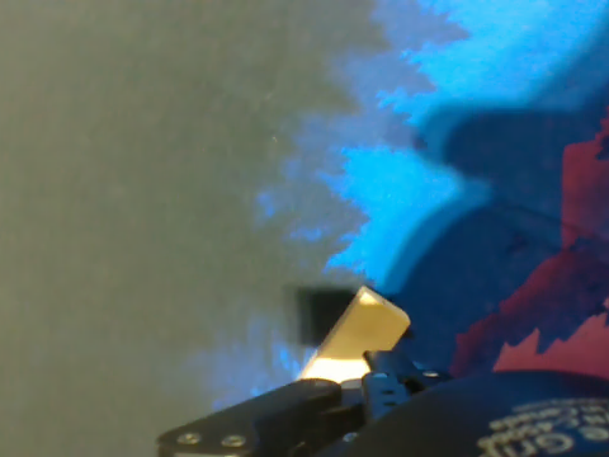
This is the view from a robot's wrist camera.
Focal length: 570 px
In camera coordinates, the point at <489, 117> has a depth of 25.3 centimetres.
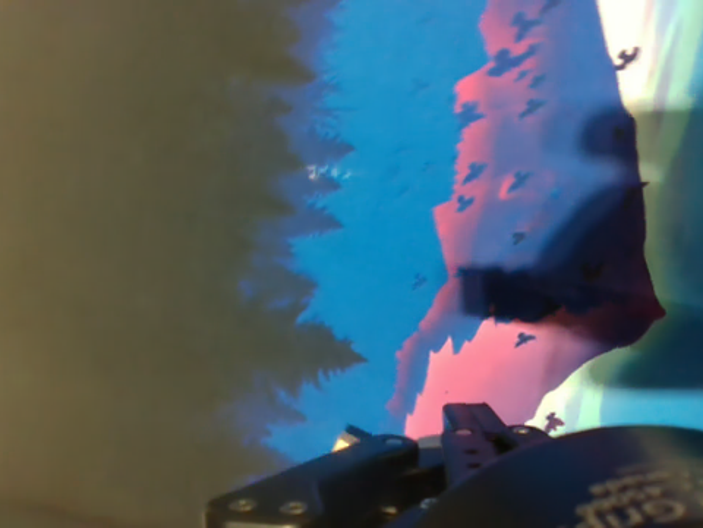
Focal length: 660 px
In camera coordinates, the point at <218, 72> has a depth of 41.7 centimetres.
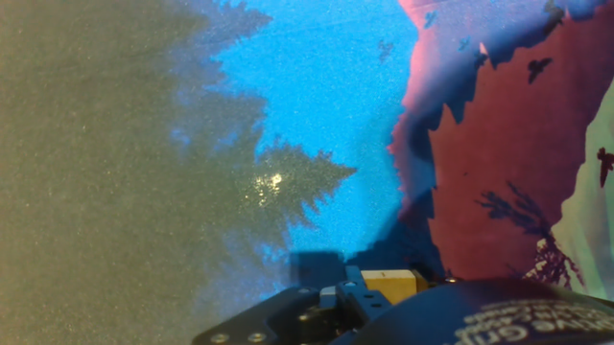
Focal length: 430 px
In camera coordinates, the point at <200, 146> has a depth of 22.7 centimetres.
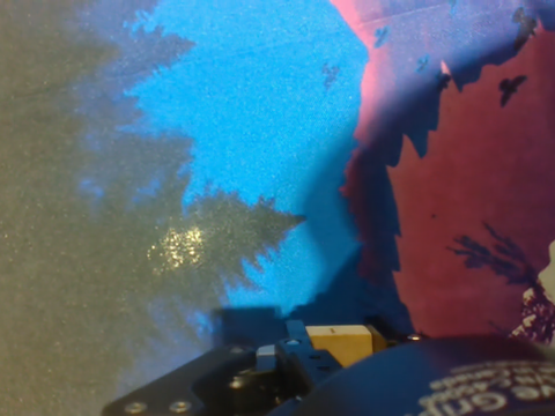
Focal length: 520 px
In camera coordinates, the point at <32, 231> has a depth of 22.1 centimetres.
